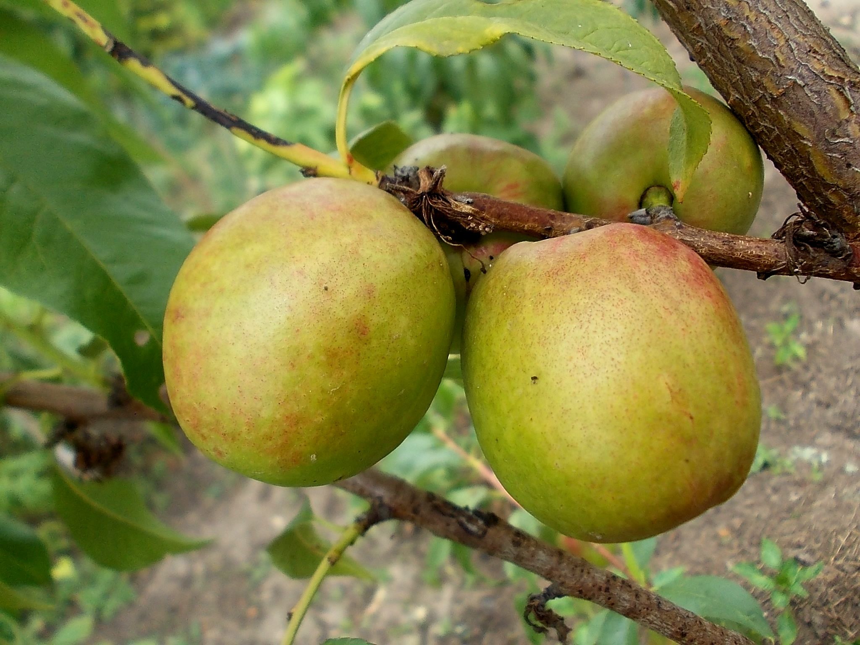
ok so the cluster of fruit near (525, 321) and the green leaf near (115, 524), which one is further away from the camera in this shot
green leaf
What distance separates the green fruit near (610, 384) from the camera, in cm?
16.4
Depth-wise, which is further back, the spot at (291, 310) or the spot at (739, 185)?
spot at (739, 185)
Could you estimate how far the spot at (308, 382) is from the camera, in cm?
16.9
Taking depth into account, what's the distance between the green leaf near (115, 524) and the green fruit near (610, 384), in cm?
17.8
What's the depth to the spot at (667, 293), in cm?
17.0
